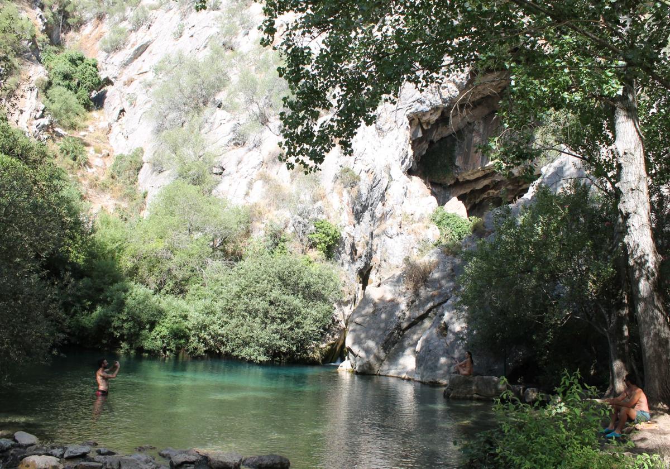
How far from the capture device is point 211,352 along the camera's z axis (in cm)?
3152

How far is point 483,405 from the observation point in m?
17.6

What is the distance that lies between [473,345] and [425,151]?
23388 mm

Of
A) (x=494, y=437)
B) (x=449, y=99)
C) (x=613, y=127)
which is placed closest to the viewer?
(x=494, y=437)

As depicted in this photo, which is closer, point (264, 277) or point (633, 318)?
point (633, 318)

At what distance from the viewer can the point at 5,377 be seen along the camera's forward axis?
1280 cm

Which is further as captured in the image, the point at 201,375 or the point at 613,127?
the point at 201,375

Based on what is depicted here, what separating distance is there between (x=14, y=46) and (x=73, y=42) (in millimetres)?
35985

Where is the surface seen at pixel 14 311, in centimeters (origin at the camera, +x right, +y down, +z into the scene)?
(-754, 182, 1223)

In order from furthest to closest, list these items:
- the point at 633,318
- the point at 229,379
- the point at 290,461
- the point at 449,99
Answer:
the point at 449,99
the point at 229,379
the point at 633,318
the point at 290,461

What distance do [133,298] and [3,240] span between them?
54.9ft

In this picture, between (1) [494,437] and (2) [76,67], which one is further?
(2) [76,67]

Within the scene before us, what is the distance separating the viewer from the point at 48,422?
450 inches

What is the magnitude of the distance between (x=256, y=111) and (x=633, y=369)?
39.8m

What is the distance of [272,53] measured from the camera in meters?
53.6

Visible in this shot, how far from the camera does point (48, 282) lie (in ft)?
58.9

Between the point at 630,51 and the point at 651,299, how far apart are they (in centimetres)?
510

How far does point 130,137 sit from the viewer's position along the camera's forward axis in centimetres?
5575

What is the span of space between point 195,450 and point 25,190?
37.2 feet

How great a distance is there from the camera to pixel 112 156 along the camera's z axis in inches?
2146

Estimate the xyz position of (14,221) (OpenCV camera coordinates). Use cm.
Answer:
(-849, -33, 1378)

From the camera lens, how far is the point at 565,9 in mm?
8984

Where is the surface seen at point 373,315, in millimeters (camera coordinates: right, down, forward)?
(2085, 4428, 28328)
